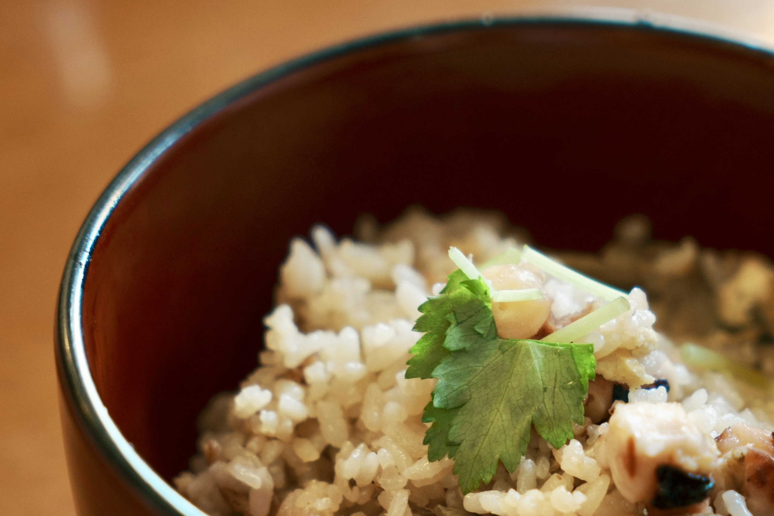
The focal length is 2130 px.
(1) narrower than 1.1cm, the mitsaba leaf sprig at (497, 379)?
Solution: No.
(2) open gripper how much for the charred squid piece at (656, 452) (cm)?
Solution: About 1.3cm across.
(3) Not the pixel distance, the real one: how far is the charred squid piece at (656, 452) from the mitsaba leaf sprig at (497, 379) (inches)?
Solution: roughly 1.0in
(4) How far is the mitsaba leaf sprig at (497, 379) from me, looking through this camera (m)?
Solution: It's 0.264m away.
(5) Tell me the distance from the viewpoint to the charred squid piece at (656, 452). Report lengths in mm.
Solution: The depth is 250mm.
